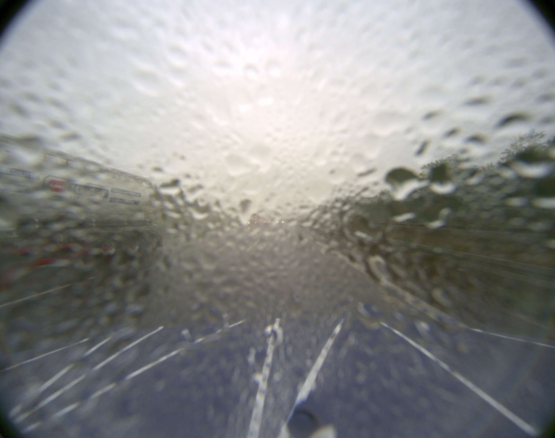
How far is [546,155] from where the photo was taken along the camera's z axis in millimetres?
21959

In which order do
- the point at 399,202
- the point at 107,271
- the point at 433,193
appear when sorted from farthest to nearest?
1. the point at 399,202
2. the point at 433,193
3. the point at 107,271

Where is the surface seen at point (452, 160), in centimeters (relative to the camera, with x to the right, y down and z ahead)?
(3047, -1065, 3411)

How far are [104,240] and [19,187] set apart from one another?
280 cm

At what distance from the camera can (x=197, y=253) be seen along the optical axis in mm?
9890

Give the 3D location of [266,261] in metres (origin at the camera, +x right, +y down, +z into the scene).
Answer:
(-0.47, 1.56, 7.61)

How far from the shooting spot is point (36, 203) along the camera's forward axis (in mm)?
5204

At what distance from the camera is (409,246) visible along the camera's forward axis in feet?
22.8

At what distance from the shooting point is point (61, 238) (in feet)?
22.2

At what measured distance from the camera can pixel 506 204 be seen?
81.5 ft

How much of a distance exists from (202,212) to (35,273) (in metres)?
47.6

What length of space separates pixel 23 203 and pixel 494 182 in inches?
1724

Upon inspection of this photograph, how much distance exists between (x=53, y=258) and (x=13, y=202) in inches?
132

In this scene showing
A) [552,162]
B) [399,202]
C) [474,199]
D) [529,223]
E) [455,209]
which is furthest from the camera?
[399,202]

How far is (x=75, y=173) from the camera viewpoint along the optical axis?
6.43 m

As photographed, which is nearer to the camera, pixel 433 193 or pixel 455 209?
pixel 455 209

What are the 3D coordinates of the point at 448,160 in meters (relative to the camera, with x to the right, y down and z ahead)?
(30.48, -10.80, 34.94)

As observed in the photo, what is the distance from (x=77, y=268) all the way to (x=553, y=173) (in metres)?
38.5

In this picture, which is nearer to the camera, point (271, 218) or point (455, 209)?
point (455, 209)

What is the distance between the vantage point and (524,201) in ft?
79.0

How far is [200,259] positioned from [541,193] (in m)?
39.1

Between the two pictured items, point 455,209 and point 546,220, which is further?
point 455,209

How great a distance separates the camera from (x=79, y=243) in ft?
22.1
